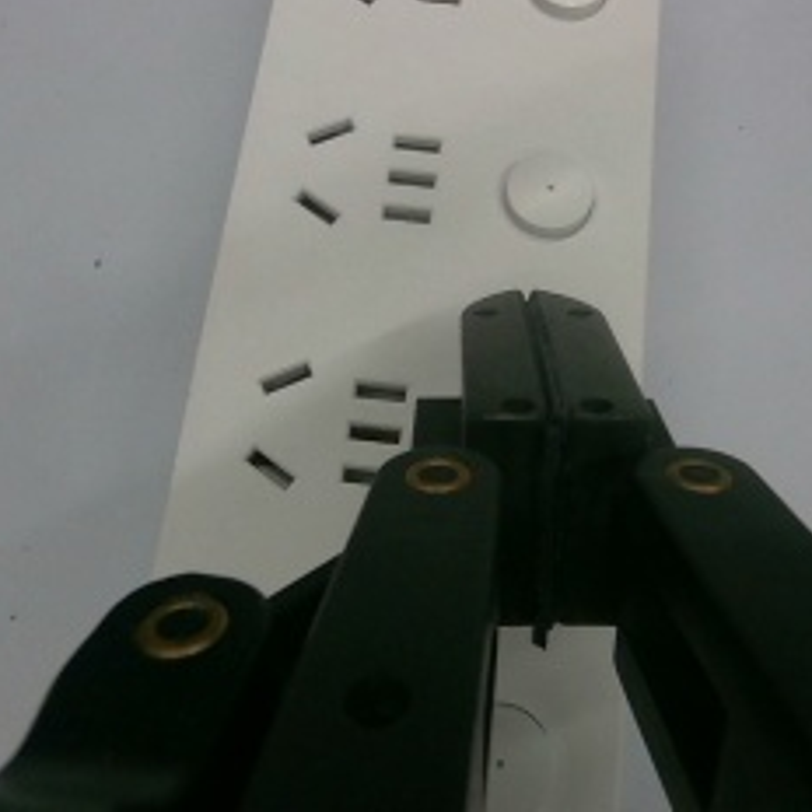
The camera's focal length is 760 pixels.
> With 12 o'clock as straight ahead, which is closer to the direction of the round button located at 547,187 for a viewer in front of the camera looking back at it: 9 o'clock or 3 o'clock?
9 o'clock
> Which way, right or left, is the wrong direction to pan the camera to centre the round button located at 547,187?
left
